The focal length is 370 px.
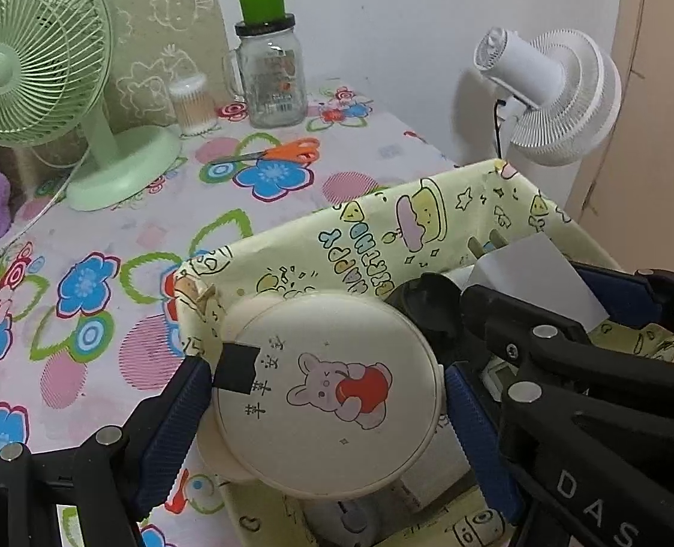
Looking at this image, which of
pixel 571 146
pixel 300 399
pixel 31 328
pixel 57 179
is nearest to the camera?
pixel 300 399

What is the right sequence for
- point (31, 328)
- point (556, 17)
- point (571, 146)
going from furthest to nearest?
point (556, 17)
point (571, 146)
point (31, 328)

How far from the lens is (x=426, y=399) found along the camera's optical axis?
0.11 meters

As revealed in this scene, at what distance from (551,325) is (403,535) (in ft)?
0.35

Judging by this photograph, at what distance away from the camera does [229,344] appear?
0.389 ft

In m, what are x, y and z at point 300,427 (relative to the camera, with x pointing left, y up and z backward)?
(0.010, -0.046, -0.102)

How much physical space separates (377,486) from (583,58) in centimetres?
70.2

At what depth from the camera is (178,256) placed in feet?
0.99

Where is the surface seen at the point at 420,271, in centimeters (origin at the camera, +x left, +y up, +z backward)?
(-5.2, 0.1, -22.6)

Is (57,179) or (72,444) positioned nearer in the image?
(72,444)

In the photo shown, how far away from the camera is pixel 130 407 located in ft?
0.70

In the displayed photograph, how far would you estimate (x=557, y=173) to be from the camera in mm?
1066

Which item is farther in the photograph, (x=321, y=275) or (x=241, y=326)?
(x=321, y=275)

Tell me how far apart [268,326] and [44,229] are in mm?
418

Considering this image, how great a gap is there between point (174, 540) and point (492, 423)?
19.2 centimetres

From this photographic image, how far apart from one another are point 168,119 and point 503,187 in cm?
49.5

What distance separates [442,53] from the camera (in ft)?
1.97

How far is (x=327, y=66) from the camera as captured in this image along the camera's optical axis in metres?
0.54

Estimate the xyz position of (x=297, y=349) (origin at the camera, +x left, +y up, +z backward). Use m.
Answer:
(0.013, -0.025, -0.119)

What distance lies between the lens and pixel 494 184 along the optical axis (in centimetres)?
20.4

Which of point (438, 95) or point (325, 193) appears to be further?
point (438, 95)

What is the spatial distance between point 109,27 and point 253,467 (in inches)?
13.56

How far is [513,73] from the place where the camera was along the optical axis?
1.628ft
